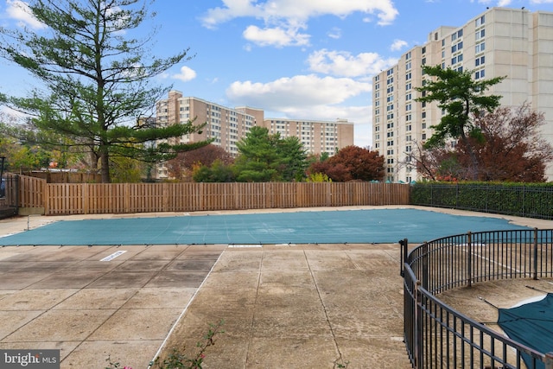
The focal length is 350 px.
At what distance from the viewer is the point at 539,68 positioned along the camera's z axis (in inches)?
2085

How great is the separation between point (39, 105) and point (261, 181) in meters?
19.2

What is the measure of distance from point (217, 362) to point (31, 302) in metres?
3.86

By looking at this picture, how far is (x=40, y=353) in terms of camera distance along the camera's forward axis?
13.0ft

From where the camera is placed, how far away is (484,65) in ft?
173

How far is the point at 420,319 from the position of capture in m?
3.27

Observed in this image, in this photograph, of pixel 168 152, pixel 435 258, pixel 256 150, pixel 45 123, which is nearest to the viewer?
pixel 435 258

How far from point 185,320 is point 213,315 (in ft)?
1.33

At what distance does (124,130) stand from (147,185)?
4.07 m

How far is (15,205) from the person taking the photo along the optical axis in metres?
19.9

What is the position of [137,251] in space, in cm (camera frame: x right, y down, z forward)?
(-394, 189, 999)

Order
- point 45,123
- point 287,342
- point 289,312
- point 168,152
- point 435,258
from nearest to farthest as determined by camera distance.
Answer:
1. point 287,342
2. point 289,312
3. point 435,258
4. point 45,123
5. point 168,152

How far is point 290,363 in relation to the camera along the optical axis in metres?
3.71

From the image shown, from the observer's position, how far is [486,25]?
52.0 metres

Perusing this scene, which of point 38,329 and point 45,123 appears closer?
point 38,329

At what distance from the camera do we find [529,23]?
175 feet

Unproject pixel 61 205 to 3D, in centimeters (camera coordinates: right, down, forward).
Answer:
(-1275, 123, 2086)

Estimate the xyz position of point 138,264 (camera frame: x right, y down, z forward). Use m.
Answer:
(-3.25, 1.90, 8.30)

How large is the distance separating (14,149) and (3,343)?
1478 inches

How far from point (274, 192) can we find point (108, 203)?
1085cm

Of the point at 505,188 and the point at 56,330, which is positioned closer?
the point at 56,330

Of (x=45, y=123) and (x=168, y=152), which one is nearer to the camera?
(x=45, y=123)

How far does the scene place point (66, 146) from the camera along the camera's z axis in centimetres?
2264
